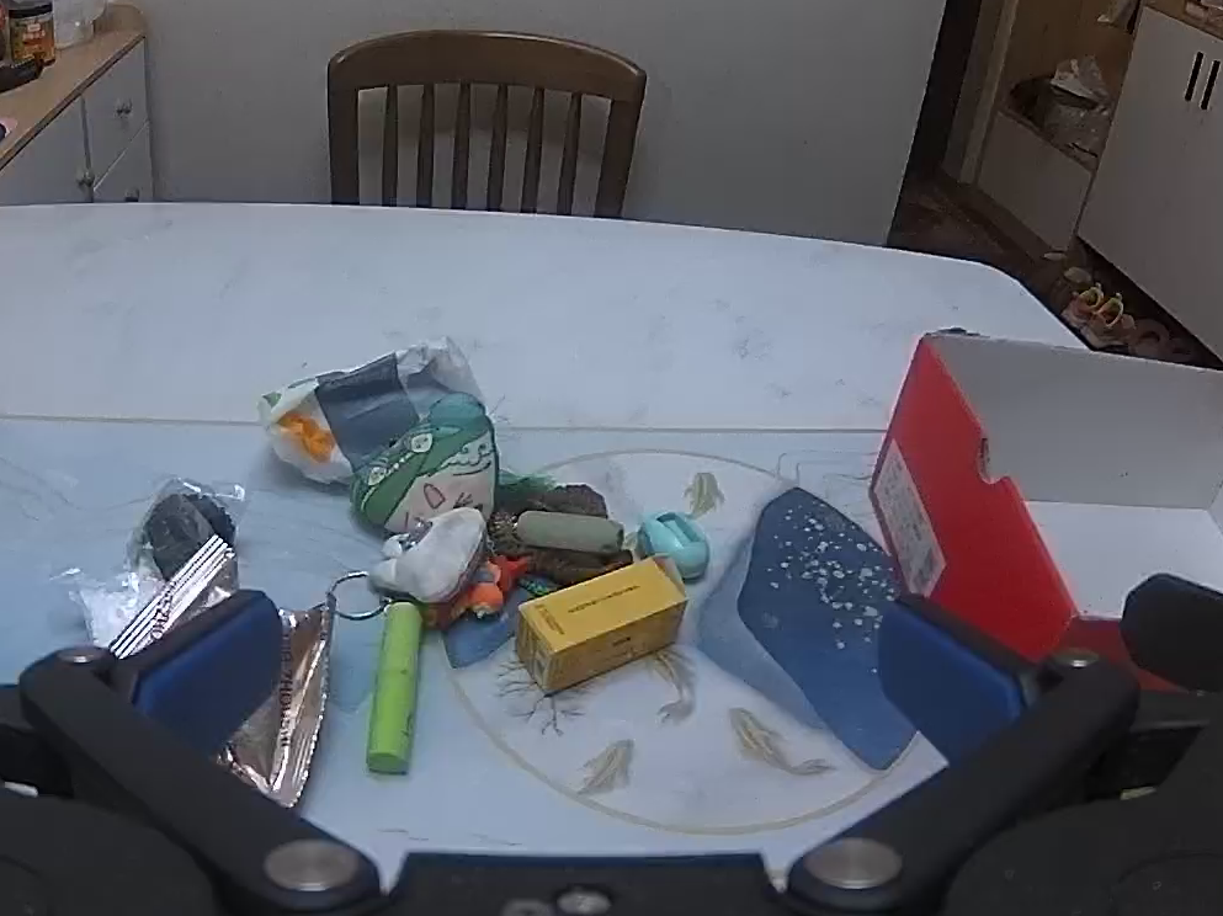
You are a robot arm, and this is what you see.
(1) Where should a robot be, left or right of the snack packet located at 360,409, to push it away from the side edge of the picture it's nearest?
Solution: left
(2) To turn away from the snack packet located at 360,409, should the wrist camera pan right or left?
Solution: right
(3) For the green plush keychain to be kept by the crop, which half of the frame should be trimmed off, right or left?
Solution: right
